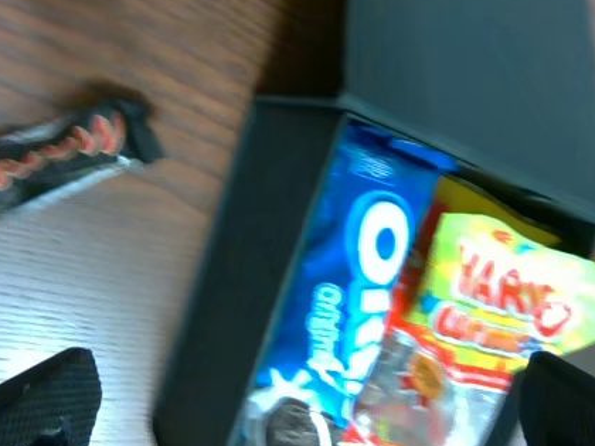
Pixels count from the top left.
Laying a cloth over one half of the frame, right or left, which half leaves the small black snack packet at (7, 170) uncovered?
right
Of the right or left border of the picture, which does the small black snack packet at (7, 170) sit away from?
right
